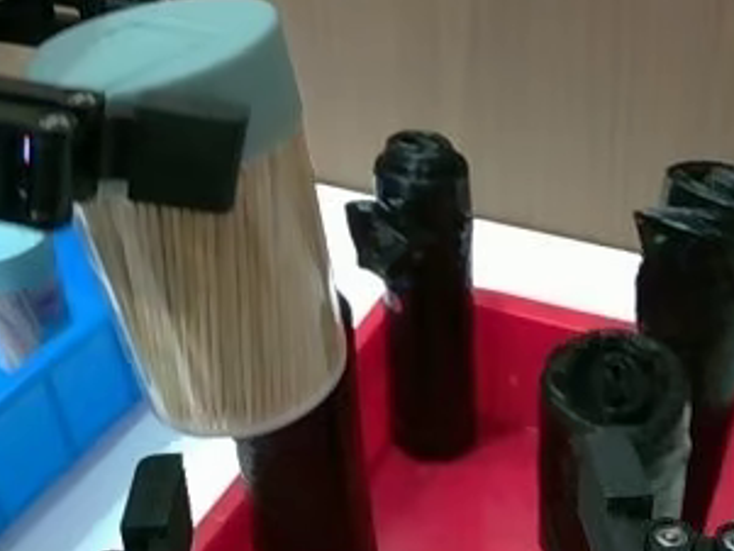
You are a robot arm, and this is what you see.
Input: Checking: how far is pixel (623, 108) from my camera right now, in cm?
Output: about 55 cm
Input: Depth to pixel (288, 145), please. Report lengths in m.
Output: about 0.18 m
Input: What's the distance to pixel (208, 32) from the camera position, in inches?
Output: about 7 in
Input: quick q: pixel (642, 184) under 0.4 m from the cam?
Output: no
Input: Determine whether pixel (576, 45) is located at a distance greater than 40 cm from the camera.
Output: yes
